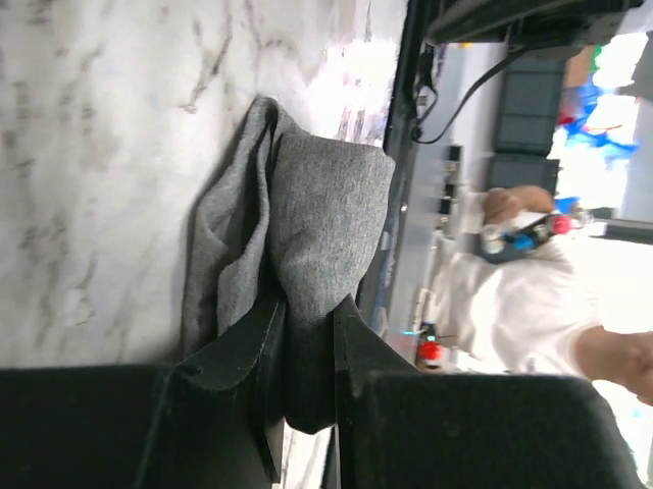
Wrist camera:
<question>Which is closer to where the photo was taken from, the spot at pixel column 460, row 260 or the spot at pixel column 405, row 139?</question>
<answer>The spot at pixel column 405, row 139.</answer>
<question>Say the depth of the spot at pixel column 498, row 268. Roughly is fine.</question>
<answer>115 cm.</answer>
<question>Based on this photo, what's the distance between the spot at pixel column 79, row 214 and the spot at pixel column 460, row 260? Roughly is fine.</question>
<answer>120 cm.</answer>
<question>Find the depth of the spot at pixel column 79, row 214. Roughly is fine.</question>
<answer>7 cm.</answer>
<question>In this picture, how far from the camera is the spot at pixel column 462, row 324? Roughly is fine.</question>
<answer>114 cm.</answer>
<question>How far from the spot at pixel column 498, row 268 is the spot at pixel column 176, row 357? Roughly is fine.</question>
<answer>117 cm.</answer>
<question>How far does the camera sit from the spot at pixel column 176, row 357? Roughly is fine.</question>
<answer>10 cm.</answer>
